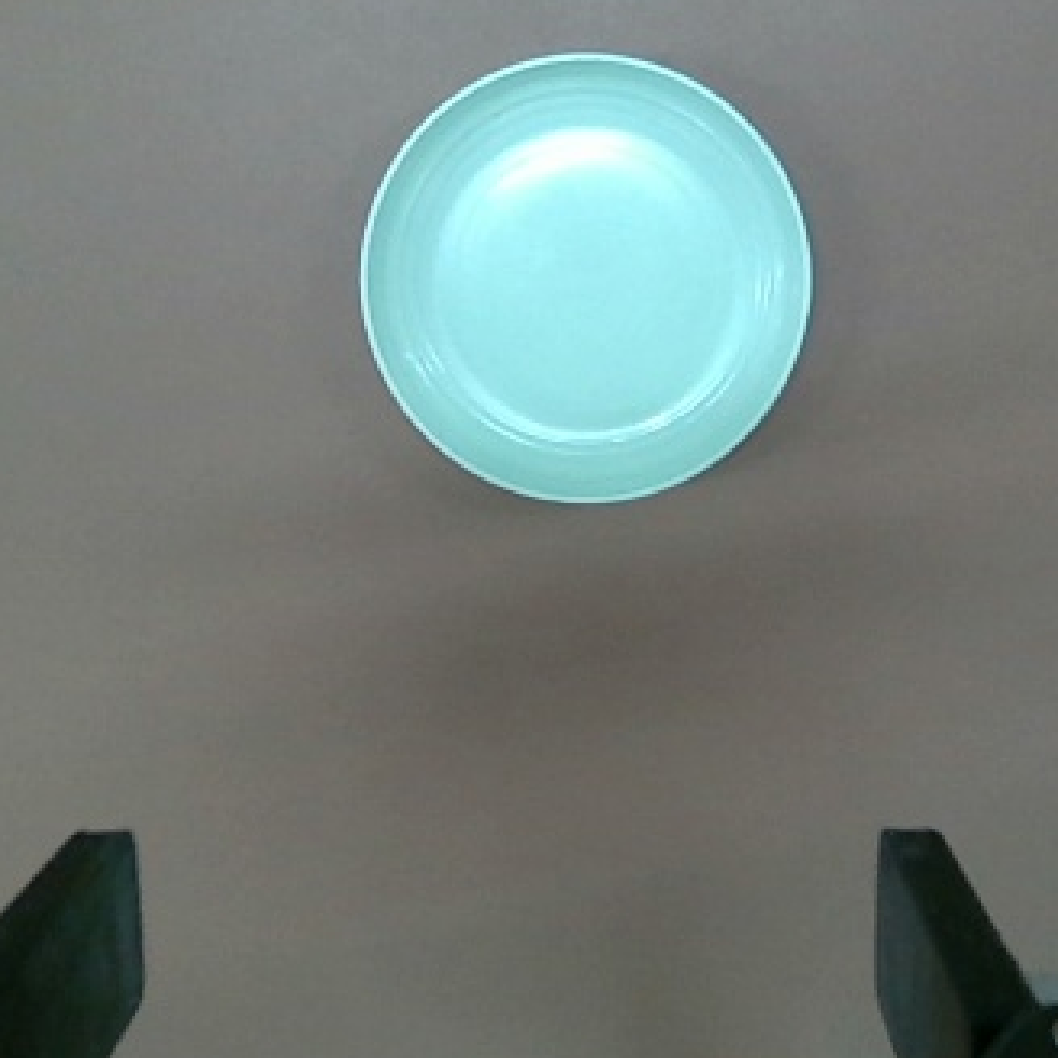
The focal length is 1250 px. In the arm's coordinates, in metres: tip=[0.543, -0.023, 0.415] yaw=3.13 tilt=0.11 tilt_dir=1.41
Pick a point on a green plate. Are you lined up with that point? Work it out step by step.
Green plate: pixel (585, 279)
Going straight down, the gripper lands at: (583, 338)
Error right in the picture: about 0.001 m
Error up in the picture: about 0.027 m
Picture right, in the arm's axes = (cos(yaw), sin(yaw)) = (cos(3.13), sin(3.13)) = (-1.000, 0.012)
Picture up, in the arm's axes = (-sin(yaw), cos(yaw)) = (-0.012, -1.000)
Move = error right * picture right + error up * picture up = 0.001 * (-1.000, 0.012) + 0.027 * (-0.012, -1.000) = (-0.001, -0.027) m
Target = tip + move = (0.543, -0.023) + (-0.001, -0.027) = (0.542, -0.050) m
Length of the move = sqrt((-0.001)^2 + (-0.027)^2) = 0.027 m
Lined up (within 0.02 m)? 0.027 >= 0.02, so no
